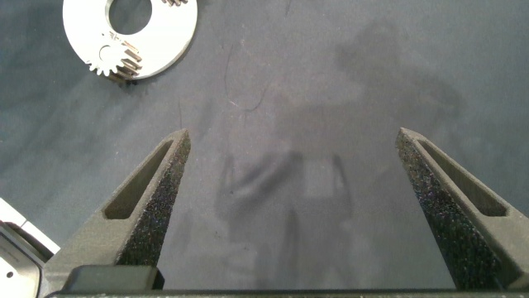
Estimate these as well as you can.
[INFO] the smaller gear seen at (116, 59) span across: 0.047 metres
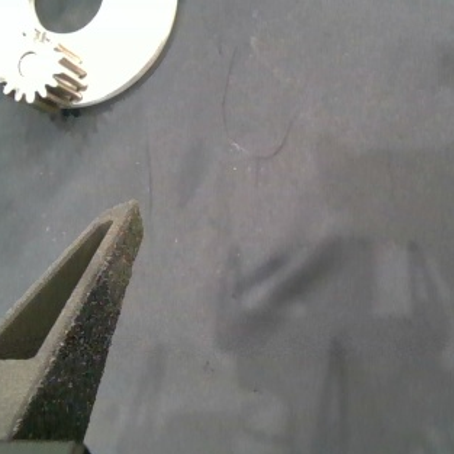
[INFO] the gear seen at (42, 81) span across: 0.046 metres
